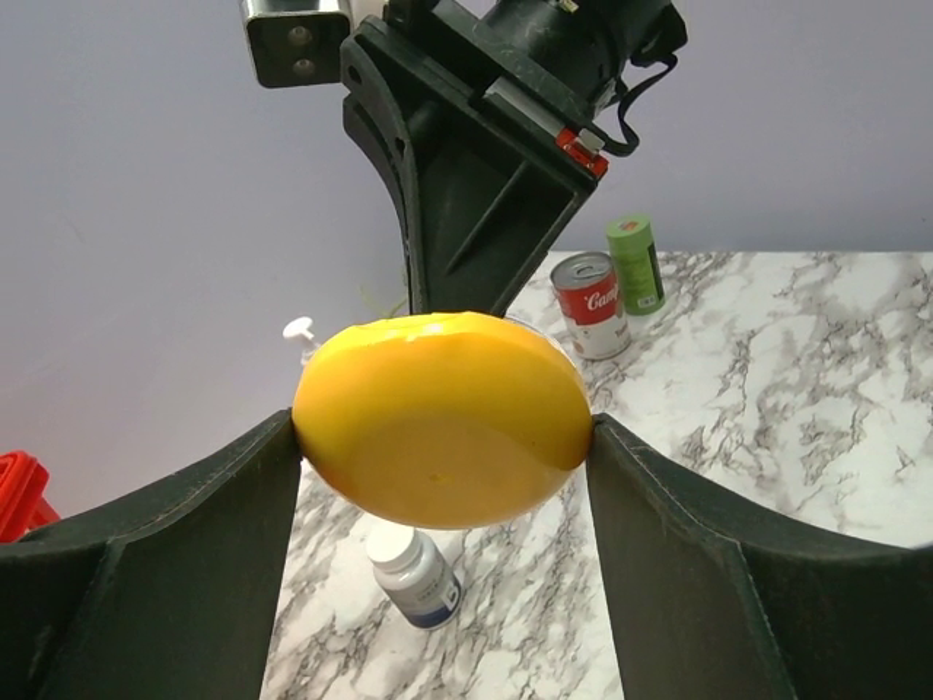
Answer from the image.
What's the red-labelled can at pixel (585,280)'s width? Give it in meters. About 0.061 m.
How long is the red-labelled can at pixel (585,280) physically? Give it in meters. About 0.117 m.
Could you figure out which of the red-labelled can at pixel (585,280) and the small white pill bottle is farther away? The red-labelled can.
What's the depth to the green can at pixel (630,234)? Give it in meters. About 0.619 m.
